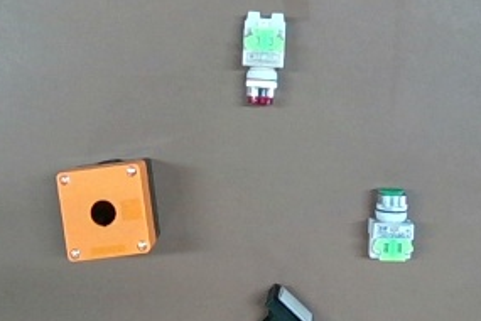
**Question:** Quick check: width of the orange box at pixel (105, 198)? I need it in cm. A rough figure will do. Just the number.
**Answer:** 8

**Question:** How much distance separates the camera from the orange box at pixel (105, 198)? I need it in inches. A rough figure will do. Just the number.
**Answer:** 22

